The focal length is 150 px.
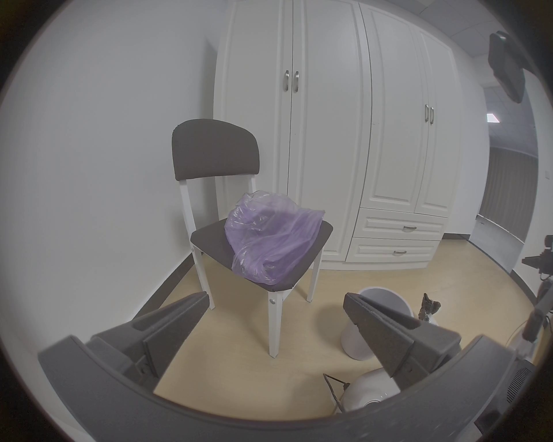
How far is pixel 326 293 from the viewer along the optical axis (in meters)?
0.76

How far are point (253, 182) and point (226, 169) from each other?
0.617ft

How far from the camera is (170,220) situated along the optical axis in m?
0.70

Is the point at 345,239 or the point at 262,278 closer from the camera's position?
the point at 262,278

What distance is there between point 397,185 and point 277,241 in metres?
0.79

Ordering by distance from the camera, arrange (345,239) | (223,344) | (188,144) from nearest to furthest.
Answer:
(188,144)
(223,344)
(345,239)

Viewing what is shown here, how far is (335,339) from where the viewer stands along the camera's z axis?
50.8cm

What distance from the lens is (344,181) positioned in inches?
27.83

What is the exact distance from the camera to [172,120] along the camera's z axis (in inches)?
22.96

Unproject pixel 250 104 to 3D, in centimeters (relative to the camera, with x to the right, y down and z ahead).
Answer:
(-12.6, -56.8, 60.2)

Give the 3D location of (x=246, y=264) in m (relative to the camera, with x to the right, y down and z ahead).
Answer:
(-0.050, 0.071, 0.242)

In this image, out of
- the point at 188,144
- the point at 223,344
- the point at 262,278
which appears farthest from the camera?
the point at 223,344

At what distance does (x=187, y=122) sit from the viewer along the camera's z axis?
365 mm

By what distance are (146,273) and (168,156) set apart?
1.917ft

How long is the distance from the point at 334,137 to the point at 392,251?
810mm

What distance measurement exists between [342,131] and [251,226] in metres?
0.64

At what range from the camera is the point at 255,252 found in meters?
0.27

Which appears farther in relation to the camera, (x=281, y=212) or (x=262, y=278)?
(x=281, y=212)

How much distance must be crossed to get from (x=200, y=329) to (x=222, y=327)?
0.10 m

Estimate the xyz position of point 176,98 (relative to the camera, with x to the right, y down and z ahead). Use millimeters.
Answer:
(-535, -658, 559)

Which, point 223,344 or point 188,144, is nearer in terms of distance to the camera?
point 188,144

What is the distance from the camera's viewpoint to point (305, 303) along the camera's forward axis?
701 mm

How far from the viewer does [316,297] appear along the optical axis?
2.420ft
